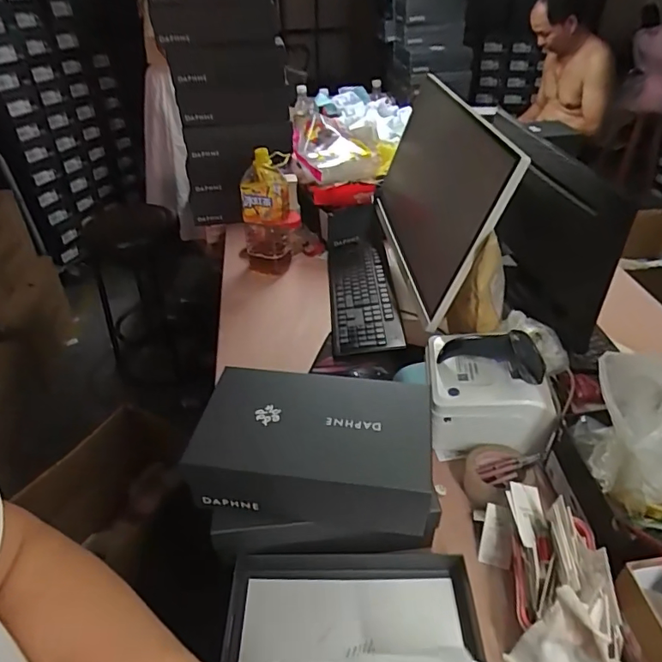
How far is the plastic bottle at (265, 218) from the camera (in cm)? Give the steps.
Edges: (261, 147), (270, 273)
Physical span ≈ 29.4 cm
Span in the image = √((270 - 261)² + (273 - 147)²) = 126 px
Focal length ≈ 510 px
Depth = focal length × physical span / span in the image = 510 × 29.4 / 126 = 119.0 cm
